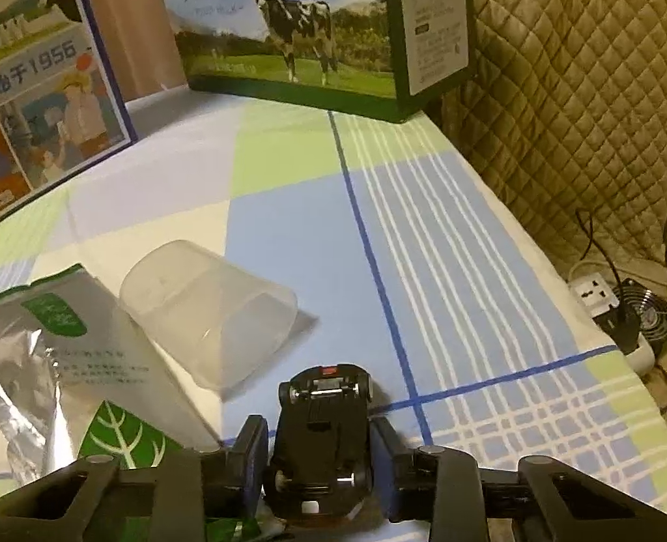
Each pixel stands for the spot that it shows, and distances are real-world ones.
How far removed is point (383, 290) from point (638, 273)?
1.828ft

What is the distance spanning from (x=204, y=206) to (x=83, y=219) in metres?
0.101

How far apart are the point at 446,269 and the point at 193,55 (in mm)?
370

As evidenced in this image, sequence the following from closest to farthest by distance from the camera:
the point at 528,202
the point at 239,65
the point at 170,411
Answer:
1. the point at 170,411
2. the point at 239,65
3. the point at 528,202

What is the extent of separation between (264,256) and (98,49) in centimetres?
25.8

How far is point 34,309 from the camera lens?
187 mm

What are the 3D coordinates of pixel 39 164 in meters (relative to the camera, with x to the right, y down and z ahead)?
(-0.251, -0.097, 0.360)

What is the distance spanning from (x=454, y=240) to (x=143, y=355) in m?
0.160

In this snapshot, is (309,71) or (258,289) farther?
(309,71)

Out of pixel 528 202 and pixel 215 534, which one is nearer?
pixel 215 534

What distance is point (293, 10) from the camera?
341mm

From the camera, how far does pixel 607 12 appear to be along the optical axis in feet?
1.539

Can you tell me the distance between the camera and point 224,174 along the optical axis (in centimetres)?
33.4

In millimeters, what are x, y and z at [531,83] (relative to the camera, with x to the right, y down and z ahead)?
(224, -216, 495)

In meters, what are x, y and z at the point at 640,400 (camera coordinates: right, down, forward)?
(0.122, 0.048, 0.160)

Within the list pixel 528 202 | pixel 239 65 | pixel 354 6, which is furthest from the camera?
pixel 528 202

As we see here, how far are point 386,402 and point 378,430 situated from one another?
0.199 feet

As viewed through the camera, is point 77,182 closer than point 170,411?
No

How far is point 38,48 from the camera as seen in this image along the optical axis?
312 mm

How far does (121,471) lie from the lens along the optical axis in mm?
83

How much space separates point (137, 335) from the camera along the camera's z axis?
7.86 inches

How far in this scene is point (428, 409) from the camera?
0.176 m

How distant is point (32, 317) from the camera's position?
7.12 inches
